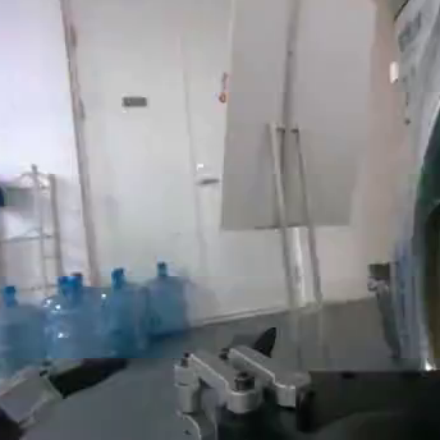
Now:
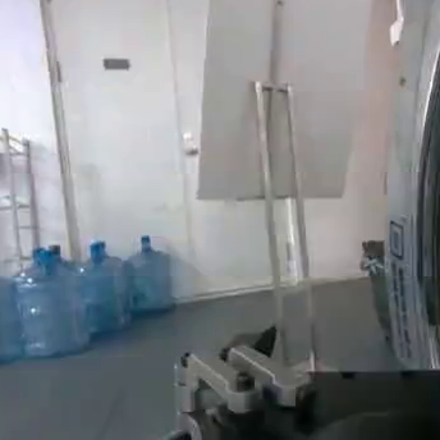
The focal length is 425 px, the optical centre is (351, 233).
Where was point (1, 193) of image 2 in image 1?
[29, 225]
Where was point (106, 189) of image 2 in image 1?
[125, 219]
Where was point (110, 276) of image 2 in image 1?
[129, 301]
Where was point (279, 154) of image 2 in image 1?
[292, 186]
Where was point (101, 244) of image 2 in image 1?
[121, 271]
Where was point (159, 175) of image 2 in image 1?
[174, 205]
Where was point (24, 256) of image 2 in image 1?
[50, 284]
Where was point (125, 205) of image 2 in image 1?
[143, 233]
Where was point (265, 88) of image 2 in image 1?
[279, 129]
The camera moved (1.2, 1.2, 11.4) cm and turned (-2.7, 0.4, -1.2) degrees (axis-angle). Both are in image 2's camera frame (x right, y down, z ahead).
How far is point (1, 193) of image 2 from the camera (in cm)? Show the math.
Match in image 1: (29, 225)
Lens distortion: too large to triangulate
Depth by eye ≈ 198.9 cm
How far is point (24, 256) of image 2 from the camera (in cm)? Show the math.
Match in image 1: (50, 284)
Lens distortion: too large to triangulate
Depth by eye ≈ 202.3 cm
